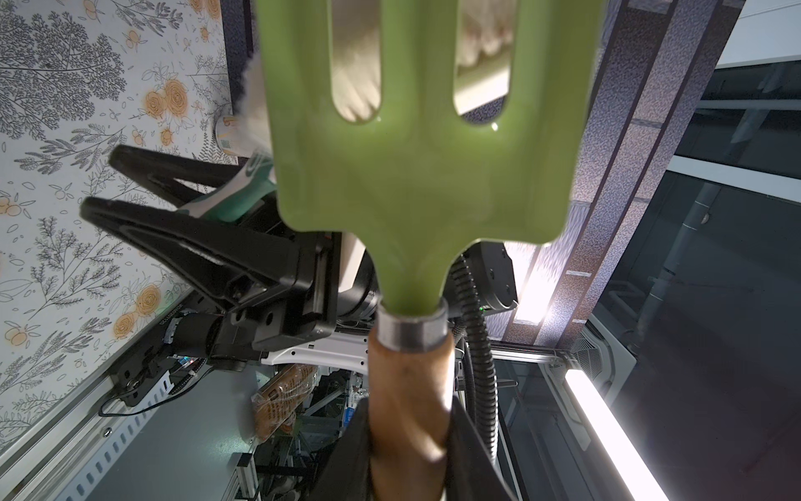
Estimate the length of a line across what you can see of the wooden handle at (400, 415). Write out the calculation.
Actual size ~ 2.3 cm
Edges: (368, 415), (449, 415)
Apparent size = 449 - 368 = 81 px
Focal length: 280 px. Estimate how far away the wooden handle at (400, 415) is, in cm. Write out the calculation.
Depth = focal length * actual size / apparent size = 280 * 2.3 / 81 = 8.0 cm
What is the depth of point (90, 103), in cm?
28.7
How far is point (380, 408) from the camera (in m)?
0.076
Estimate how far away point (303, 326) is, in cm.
15.4
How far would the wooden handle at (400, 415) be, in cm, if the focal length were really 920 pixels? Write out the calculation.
Depth = focal length * actual size / apparent size = 920 * 2.3 / 81 = 26.1 cm
